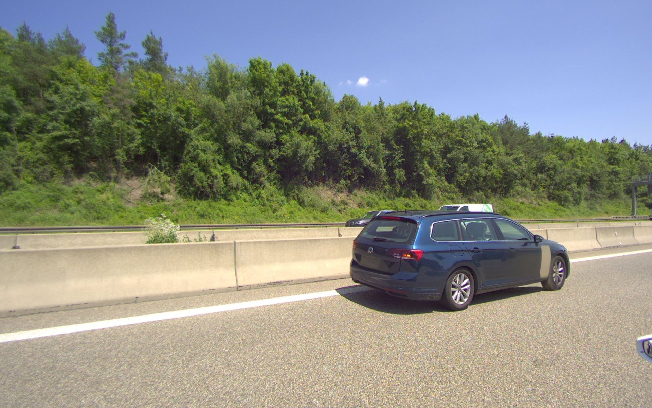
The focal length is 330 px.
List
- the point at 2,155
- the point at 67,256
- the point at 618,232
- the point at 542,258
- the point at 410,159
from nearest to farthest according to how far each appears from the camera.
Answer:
the point at 67,256
the point at 542,258
the point at 618,232
the point at 2,155
the point at 410,159

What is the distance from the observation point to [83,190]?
2729 cm

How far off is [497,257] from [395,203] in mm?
37151

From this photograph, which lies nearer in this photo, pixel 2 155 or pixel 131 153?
pixel 2 155

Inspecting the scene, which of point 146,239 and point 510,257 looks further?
point 146,239

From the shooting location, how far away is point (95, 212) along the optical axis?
25.2 m

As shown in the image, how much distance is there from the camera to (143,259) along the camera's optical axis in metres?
5.35

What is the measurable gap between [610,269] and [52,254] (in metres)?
11.6

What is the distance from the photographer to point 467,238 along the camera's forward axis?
5634mm

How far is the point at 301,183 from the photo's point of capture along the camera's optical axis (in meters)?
40.1

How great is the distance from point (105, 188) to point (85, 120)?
5.76m

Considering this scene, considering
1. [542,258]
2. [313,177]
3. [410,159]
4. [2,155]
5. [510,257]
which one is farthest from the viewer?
[410,159]

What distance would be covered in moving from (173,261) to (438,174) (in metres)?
52.0

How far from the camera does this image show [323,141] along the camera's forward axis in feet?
131

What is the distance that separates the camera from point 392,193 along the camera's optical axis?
1832 inches

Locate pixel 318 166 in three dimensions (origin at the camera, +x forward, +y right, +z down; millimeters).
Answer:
(41419, -1313, -4782)

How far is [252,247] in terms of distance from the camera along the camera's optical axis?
6236 mm

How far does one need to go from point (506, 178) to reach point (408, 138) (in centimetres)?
2891

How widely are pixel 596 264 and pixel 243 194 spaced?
29966mm

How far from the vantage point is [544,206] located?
60.5 meters

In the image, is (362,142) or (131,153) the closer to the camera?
(131,153)

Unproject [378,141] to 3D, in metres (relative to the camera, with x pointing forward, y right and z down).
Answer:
(47.72, 7.19, -8.89)

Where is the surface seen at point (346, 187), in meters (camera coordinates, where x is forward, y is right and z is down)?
(43.40, 2.33, -2.35)
